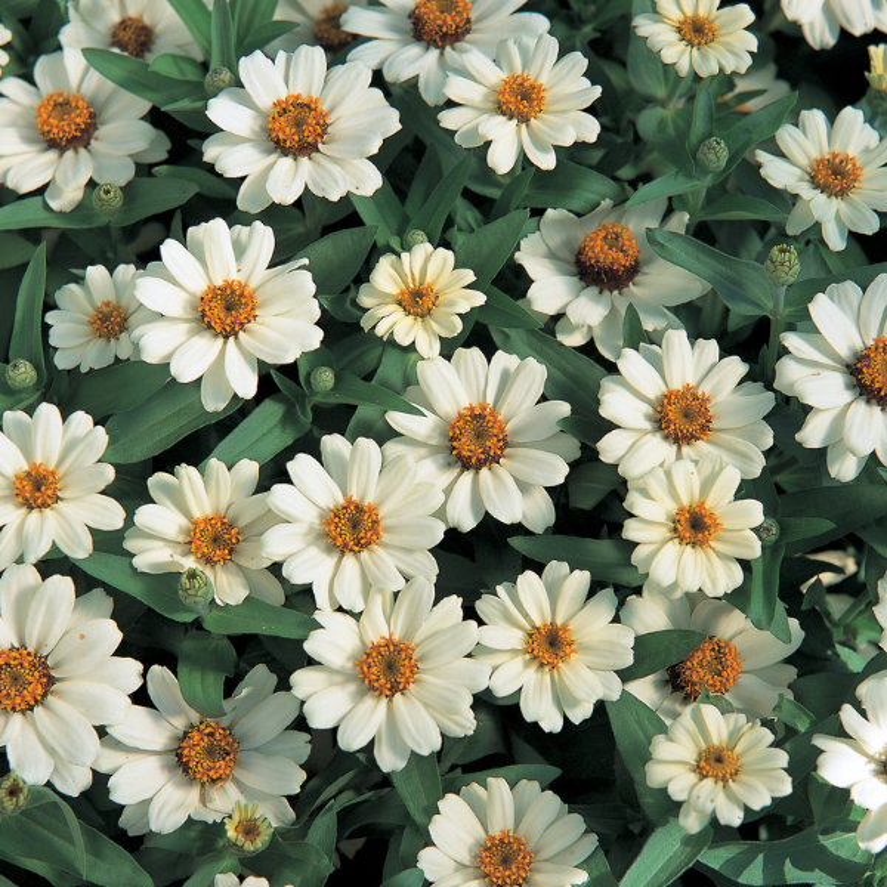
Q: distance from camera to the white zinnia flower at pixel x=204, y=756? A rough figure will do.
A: ~12 in.
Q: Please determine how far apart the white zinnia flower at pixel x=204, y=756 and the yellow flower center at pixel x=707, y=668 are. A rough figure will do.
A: ~4 in.
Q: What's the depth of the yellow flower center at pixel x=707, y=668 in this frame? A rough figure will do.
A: ~12 in.
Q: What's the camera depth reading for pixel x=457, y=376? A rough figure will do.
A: ~12 in.
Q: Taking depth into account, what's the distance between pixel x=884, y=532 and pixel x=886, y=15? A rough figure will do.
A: ~5 in.
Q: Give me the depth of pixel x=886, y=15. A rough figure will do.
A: ~14 in.
